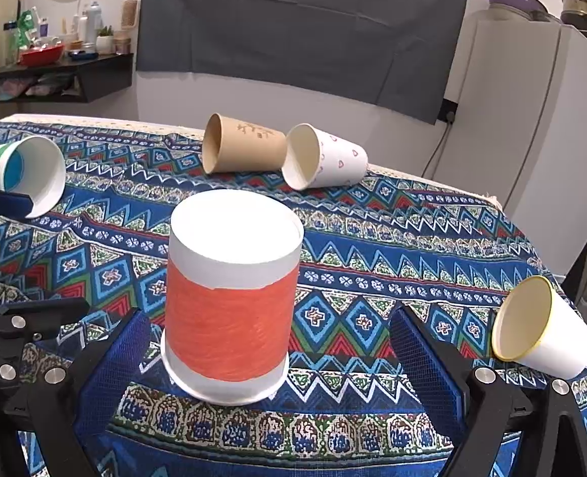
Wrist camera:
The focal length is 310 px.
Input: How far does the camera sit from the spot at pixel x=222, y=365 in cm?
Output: 12.8 centimetres
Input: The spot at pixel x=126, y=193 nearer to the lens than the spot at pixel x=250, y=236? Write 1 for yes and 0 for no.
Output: 0
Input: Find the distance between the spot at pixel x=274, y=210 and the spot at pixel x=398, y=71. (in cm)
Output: 104.1 centimetres
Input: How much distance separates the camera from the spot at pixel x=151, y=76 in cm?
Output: 93.9 centimetres
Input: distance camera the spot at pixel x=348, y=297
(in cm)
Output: 23.3 centimetres
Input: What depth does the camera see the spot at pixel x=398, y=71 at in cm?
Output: 92.6 centimetres
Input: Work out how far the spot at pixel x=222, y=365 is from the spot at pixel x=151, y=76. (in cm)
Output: 114.1 centimetres
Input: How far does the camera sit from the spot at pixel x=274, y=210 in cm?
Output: 13.4 centimetres
